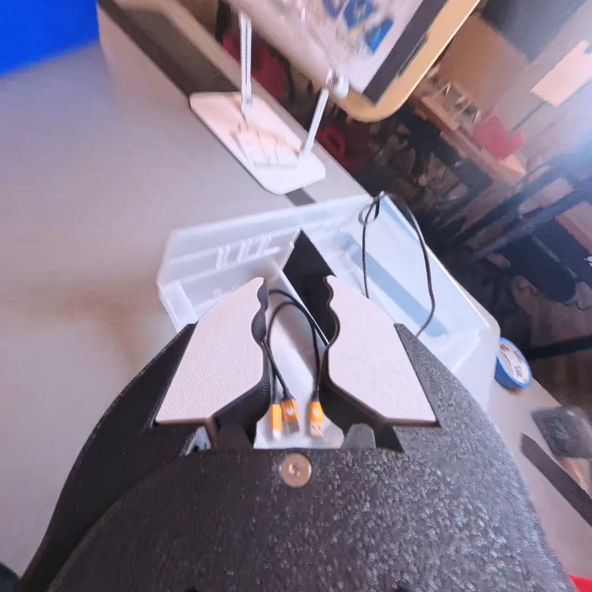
Q: Give the 3D distance separating the spot at pixel [109, 8] and the spot at pixel [337, 83]. (Unit: cm)
A: 48
Q: Range to the spot at pixel [590, 210] in cm?
A: 138
Q: Quick one: depth of the spot at pixel [337, 83] in cm?
A: 29
Q: What's the depth to the spot at pixel [97, 156] in cm?
A: 30
Q: Between the spot at pixel [451, 245] and the spot at pixel [59, 166], which is nearer the lens?
A: spot at pixel [59, 166]
Q: The spot at pixel [109, 8] is less than 110 cm from camera, true?
A: Yes
